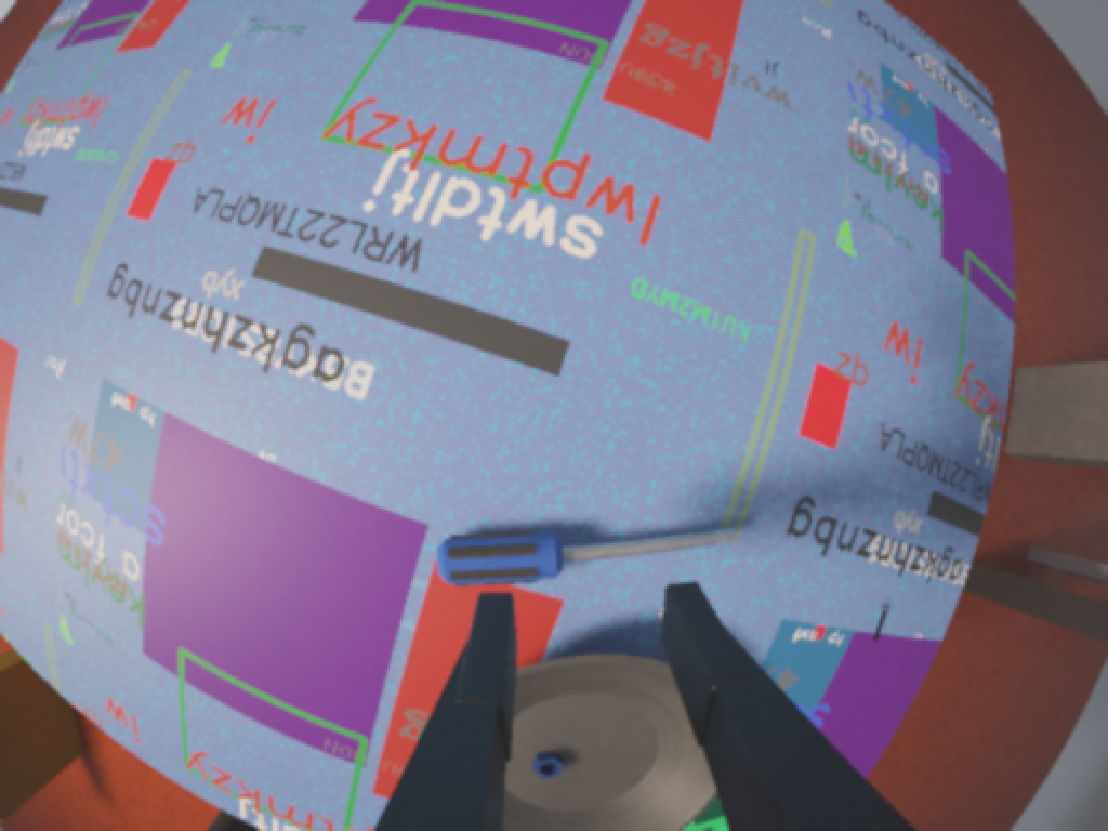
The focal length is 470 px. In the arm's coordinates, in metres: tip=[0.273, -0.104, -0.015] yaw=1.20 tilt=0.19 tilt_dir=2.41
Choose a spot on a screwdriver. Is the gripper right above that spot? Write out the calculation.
Screwdriver: pixel (544, 555)
Spot straight below the gripper: (565, 555)
Offset right in the picture ≈ -0.008 m
Offset up in the picture ≈ 0.002 m
Picture right, in the arm's axes = (cos(yaw), sin(yaw)) = (cos(1.20), sin(1.20)) = (0.362, 0.932)
Picture up, in the arm's axes = (-sin(yaw), cos(yaw)) = (-0.932, 0.362)
Move = offset right · picture right + offset up · picture up = -0.008 · (0.362, 0.932) + 0.002 · (-0.932, 0.362) = (-0.005, -0.007) m
Goal = tip + move = (0.273, -0.104) + (-0.005, -0.007) = (0.268, -0.111) m
Distance to move = √((-0.005)² + (-0.007)²) = 0.009 m
Lined up (within 0.02 m)? 0.009 < 0.02, so yes
